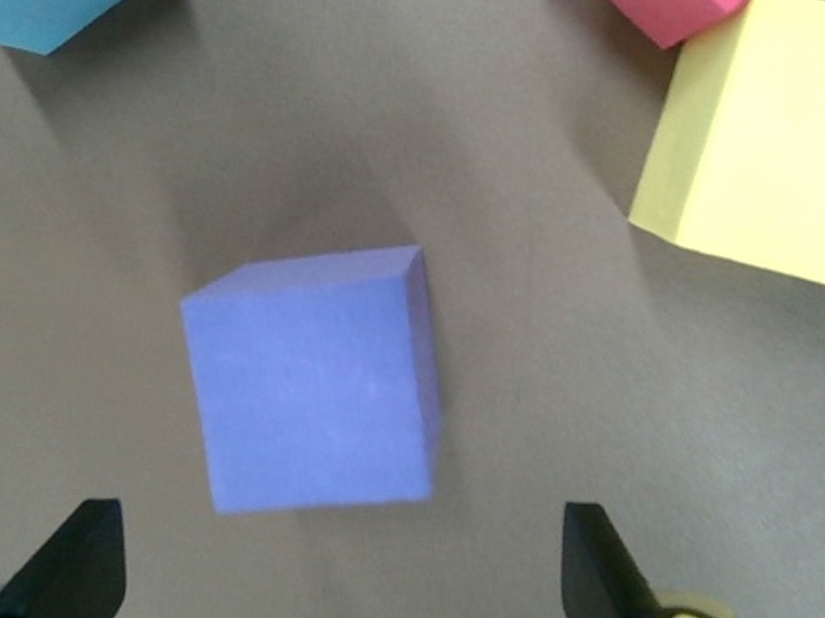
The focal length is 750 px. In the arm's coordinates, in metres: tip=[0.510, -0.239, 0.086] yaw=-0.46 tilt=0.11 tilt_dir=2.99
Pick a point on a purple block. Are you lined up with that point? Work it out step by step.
Purple block: pixel (317, 380)
Going straight down, the gripper lands at: (364, 481)
Offset right in the image ≈ -0.012 m
Offset up in the image ≈ 0.028 m
Image right, in the arm's axes = (cos(yaw), sin(yaw)) = (cos(-0.46), sin(-0.46)) = (0.896, -0.444)
Image up, in the arm's axes = (-sin(yaw), cos(yaw)) = (0.444, 0.896)
Move = offset right * image right + offset up * image up = -0.012 * (0.896, -0.444) + 0.028 * (0.444, 0.896) = (0.002, 0.030) m
Goal = tip + move = (0.510, -0.239) + (0.002, 0.030) = (0.512, -0.209) m
Length of the move = sqrt(0.002^2 + 0.030^2) = 0.030 m
Lined up (within 0.02 m)? 0.030 >= 0.02, so no
